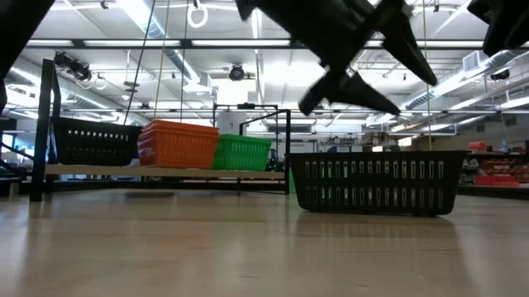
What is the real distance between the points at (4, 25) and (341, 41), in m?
0.427
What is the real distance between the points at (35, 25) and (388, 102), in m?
0.482
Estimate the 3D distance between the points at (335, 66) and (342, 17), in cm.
4.9
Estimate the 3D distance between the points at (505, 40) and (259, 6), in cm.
27.6
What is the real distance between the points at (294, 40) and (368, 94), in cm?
9.9
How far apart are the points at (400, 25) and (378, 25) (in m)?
0.030
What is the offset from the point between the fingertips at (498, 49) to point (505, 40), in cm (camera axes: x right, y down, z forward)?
2.0, -1.6, 1.3
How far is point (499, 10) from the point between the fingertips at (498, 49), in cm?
5.9
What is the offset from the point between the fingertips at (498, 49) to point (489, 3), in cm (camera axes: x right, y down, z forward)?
2.1, -6.9, 3.6
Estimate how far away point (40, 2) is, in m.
0.368
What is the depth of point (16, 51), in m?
0.378
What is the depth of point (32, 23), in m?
0.375
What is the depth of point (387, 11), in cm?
24.4
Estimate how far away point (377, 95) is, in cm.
30.1
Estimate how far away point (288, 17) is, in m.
0.280
